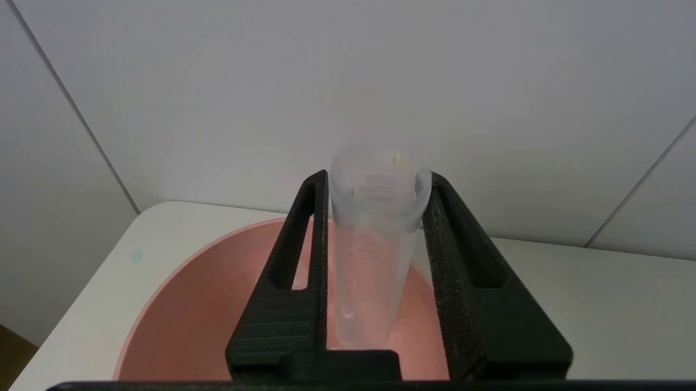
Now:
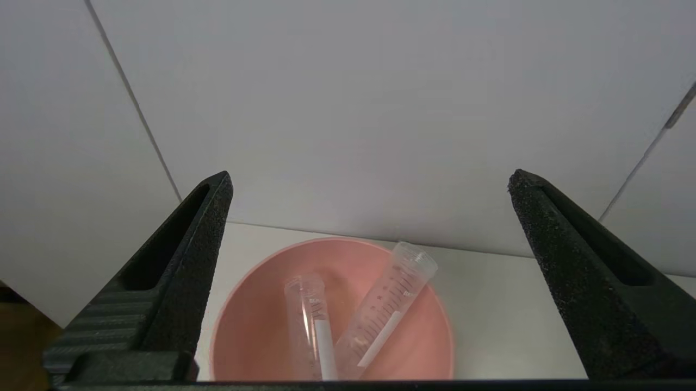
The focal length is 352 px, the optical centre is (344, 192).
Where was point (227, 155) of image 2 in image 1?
[163, 110]
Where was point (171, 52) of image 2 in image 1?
out of view
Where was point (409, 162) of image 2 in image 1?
[399, 121]
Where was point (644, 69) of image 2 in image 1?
out of view
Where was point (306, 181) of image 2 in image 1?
[269, 146]
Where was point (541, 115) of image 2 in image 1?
[576, 54]
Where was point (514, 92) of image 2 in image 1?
[544, 20]
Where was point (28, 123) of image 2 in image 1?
out of view
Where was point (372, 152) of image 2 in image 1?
[352, 107]
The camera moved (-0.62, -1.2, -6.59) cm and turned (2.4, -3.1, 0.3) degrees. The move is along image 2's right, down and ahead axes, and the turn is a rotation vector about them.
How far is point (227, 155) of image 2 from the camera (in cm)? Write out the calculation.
In image 1: (163, 110)
Lens distortion: small
Without the rotation = (163, 110) rotated by (-2.4, 3.1, -0.3) degrees = (188, 128)
Parallax in x = 188 - 227 = -39 px
Pixels from centre = 188 - 344 = -156 px
Depth = (focal length · move right - pixels from centre · move ahead) / parallax = (352 · (-0.62) - (-156) · (-6.59)) / (-39) = (-218.24 - 1028.04) / (-39) = -1246.28 / (-39) = 32.0 cm
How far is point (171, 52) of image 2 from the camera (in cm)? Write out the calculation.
In image 1: out of view, so can't triangulate
Estimated depth ≈ 25.4 cm
